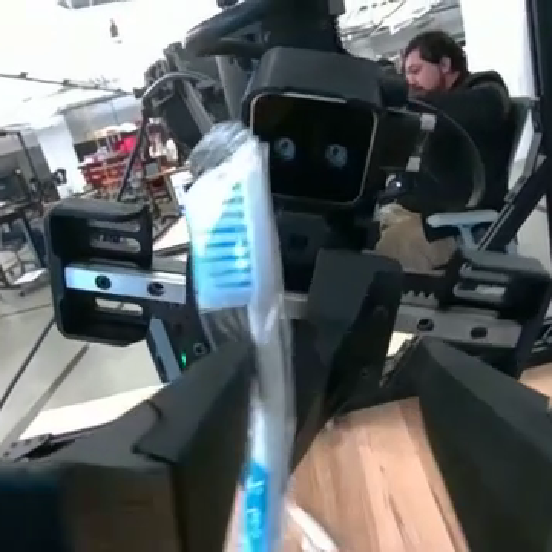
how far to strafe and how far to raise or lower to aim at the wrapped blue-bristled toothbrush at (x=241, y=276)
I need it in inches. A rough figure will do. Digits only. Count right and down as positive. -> (-1, -1)
